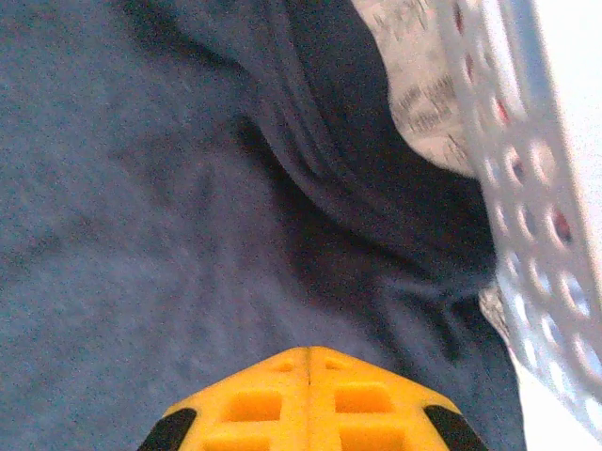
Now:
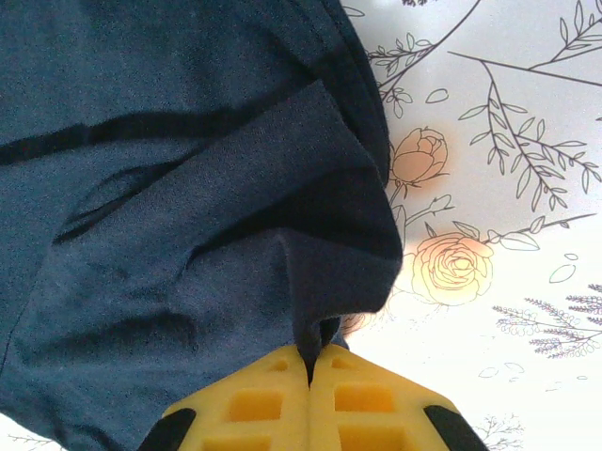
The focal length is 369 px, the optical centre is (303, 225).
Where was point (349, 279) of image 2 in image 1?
moved
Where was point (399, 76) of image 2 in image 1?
out of view
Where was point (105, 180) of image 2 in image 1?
out of view
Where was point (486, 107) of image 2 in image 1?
out of view
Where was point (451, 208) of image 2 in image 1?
out of view
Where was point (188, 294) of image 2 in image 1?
out of view
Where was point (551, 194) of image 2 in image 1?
out of view
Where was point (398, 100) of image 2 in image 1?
out of view
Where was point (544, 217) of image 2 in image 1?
out of view
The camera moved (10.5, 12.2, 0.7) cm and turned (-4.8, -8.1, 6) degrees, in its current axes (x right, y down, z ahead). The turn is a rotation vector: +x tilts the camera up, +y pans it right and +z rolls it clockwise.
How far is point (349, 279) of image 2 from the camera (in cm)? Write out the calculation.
Match in image 1: it moved, so can't triangulate
Depth: about 11.2 cm
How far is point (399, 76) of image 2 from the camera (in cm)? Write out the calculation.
Match in image 1: out of view, so can't triangulate
Depth: about 11.8 cm
